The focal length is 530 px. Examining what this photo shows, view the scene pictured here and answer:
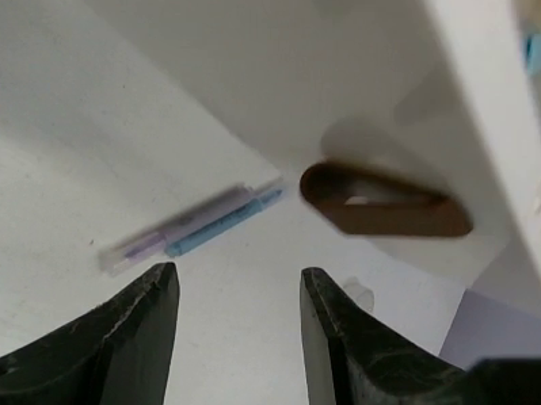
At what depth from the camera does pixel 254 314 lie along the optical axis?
425 millimetres

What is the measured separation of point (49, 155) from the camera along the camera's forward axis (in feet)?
0.859

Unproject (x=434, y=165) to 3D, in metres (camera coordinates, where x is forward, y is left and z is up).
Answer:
(0.101, -0.031, 0.007)

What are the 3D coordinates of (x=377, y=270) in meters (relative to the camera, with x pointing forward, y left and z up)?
(0.576, -0.115, -0.073)

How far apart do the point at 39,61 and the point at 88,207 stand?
0.080 m

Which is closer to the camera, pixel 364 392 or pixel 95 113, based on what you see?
pixel 364 392

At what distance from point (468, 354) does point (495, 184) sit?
846mm

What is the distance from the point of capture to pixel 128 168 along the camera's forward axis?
29.9 centimetres

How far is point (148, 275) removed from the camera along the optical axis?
13.1cm

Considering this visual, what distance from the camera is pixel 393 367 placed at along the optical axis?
0.255ft

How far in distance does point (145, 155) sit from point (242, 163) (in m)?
0.082

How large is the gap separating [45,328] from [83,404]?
239mm

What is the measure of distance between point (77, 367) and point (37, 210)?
0.209m

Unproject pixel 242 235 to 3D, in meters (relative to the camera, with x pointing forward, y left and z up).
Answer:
(0.389, 0.021, -0.024)

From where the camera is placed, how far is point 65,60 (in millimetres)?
257

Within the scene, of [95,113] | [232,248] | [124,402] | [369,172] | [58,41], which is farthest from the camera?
[232,248]

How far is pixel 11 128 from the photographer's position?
245mm

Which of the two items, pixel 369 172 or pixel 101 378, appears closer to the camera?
pixel 101 378

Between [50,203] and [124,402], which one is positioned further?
[50,203]

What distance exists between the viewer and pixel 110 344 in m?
0.087

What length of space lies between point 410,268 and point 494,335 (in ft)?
1.019

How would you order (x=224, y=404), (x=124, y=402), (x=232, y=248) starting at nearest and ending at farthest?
1. (x=124, y=402)
2. (x=232, y=248)
3. (x=224, y=404)

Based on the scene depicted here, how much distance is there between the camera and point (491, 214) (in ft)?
0.361
